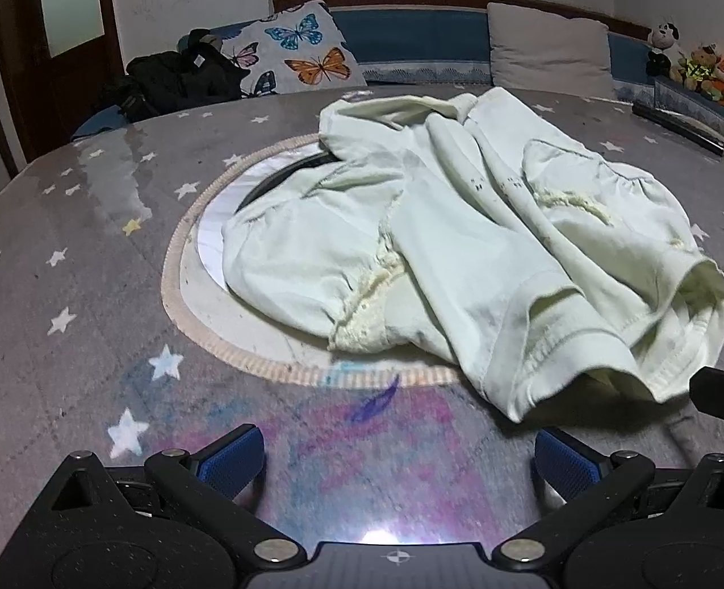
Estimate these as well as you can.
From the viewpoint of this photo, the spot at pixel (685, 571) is 3.8 cm away.
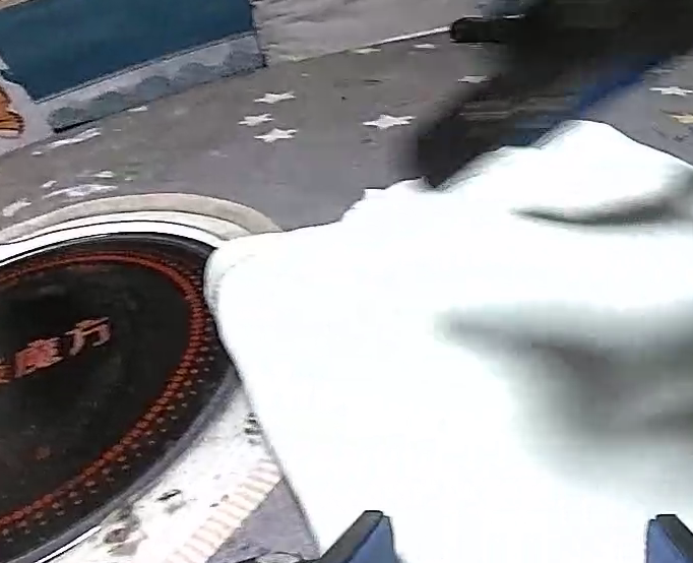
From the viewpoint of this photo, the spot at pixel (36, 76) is 171.3 cm away.
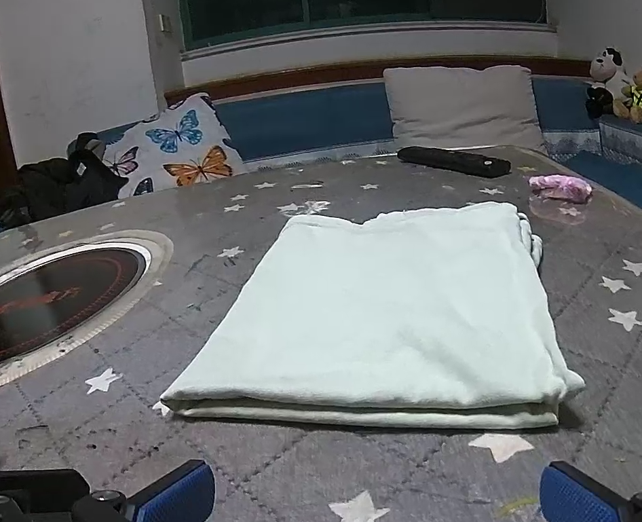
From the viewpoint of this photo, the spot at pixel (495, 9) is 254.8 cm away.
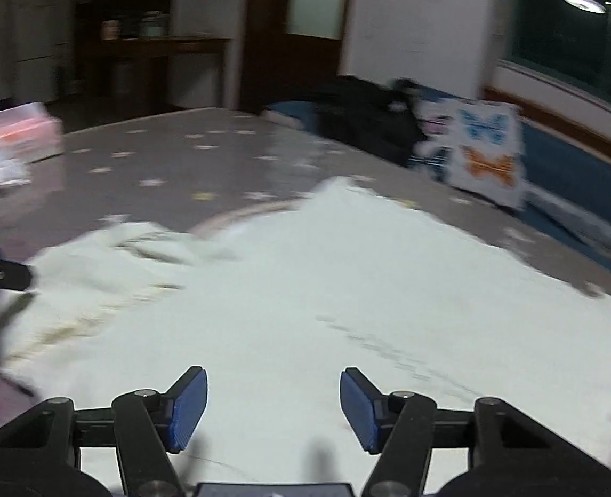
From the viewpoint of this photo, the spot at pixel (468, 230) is 46.2 cm away.
